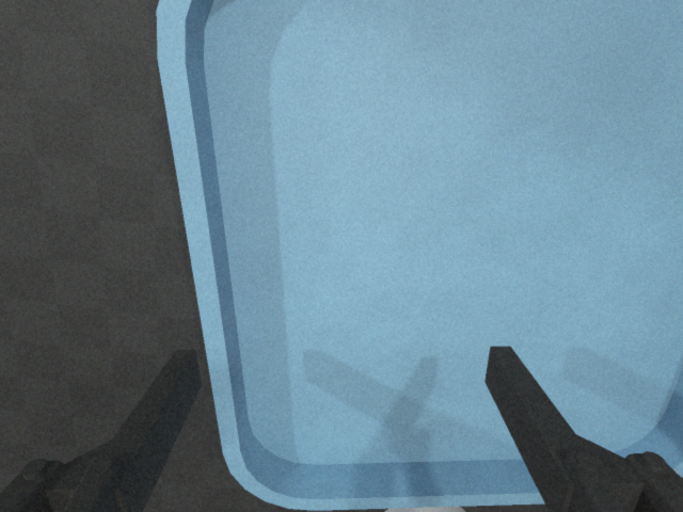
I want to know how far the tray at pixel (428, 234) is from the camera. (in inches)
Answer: 6.4 in.
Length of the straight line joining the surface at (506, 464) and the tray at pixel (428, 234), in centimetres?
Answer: 13.5 cm.
